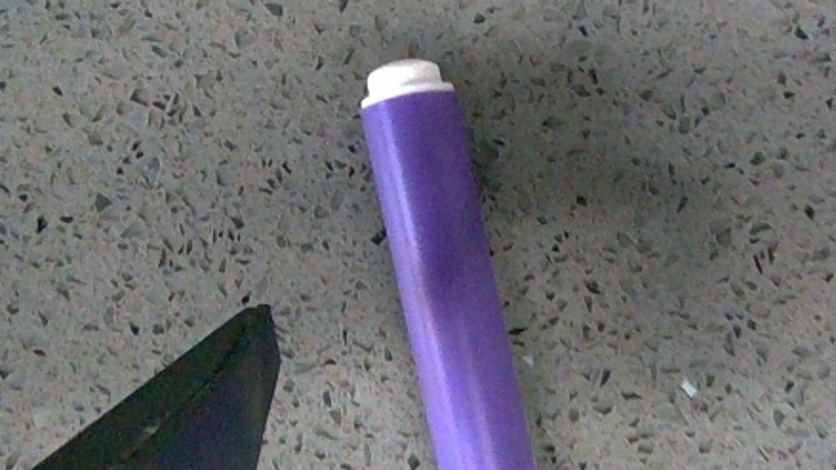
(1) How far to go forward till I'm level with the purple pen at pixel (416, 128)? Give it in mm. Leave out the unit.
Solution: 29
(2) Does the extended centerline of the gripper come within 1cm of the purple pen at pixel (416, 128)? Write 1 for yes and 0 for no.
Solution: 0
